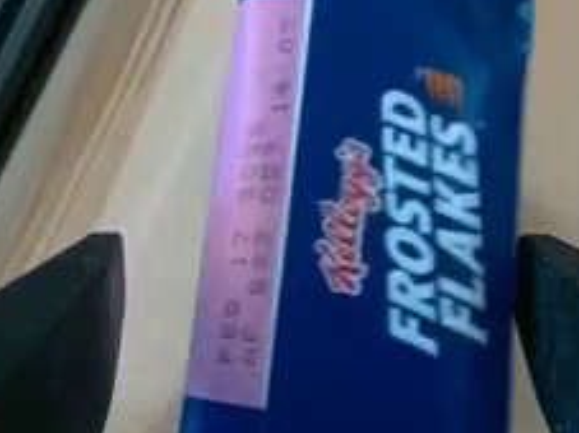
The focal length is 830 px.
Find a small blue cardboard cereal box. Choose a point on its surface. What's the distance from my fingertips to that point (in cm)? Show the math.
Where the fingertips would meet: at (332, 277), depth ≈ 11.0 cm
Small blue cardboard cereal box: at (348, 365), depth ≈ 10.0 cm
Forward = object depth - fingertip depth = 10.0 - 11.0 = -1.0 cm
Right of the fingertips ≈ 0.1 cm
Down from the fingertips ≈ 0.9 cm
Straight-line distance = √(forward² + right² + down²) = √((-1.0)² + 0.1² + 0.9²) = 1.3 cm
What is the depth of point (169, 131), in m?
0.243
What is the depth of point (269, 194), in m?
0.106
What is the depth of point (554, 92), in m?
0.222
